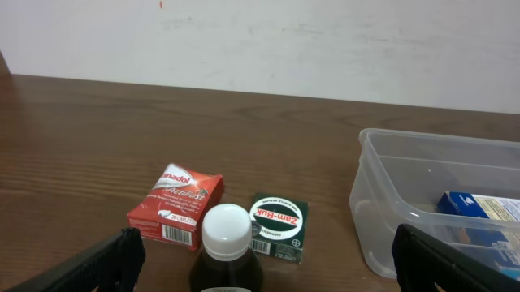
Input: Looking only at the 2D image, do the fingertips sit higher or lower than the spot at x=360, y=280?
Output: higher
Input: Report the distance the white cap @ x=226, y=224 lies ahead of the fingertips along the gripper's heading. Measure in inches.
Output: roughly 2.0 in
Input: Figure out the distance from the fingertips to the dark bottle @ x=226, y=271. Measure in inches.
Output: roughly 3.4 in
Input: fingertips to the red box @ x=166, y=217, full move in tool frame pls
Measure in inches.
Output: 3.6 in to the left, then 4.0 in down, then 5.0 in forward
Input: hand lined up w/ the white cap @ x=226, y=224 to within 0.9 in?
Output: no
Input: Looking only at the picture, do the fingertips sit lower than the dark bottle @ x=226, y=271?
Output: no
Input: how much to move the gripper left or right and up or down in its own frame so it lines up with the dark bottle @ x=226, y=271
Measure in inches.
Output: 0.8 in to the left, then 2.8 in down
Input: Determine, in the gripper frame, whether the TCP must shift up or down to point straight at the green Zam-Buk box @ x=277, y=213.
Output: down
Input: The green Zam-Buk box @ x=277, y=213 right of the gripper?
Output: yes
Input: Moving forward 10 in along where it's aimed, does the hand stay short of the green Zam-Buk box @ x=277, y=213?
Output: no
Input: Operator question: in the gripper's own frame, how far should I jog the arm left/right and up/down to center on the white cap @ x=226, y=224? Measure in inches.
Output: 0.8 in to the left, then 1.6 in down
